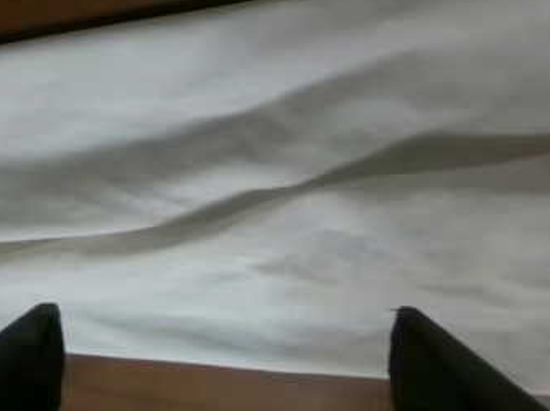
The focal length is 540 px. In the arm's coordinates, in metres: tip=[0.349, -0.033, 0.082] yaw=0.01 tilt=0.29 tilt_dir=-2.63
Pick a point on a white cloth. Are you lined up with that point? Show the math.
White cloth: pixel (234, 176)
Going straight down, the gripper lands at: (303, 110)
Error right in the image ≈ -0.022 m
Error up in the image ≈ -0.029 m
Image right, in the arm's axes = (cos(yaw), sin(yaw)) = (cos(0.01), sin(0.01)) = (1.000, 0.010)
Image up, in the arm's axes = (-sin(yaw), cos(yaw)) = (-0.010, 1.000)
Move = error right · image right + error up · image up = -0.022 · (1.000, 0.010) + (-0.029) · (-0.010, 1.000) = (-0.022, -0.029) m
Target = tip + move = (0.349, -0.033) + (-0.022, -0.029) = (0.327, -0.062) m
Length of the move = √((-0.022)² + (-0.029)²) = 0.036 m
Lined up (within 0.02 m)? 0.036 ≥ 0.02, so no
